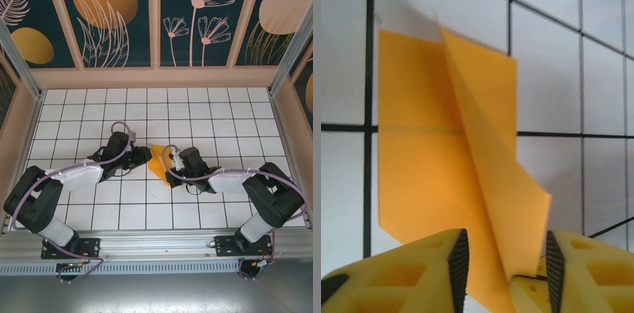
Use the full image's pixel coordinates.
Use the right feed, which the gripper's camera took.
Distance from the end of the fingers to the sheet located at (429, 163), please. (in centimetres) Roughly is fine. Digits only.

9

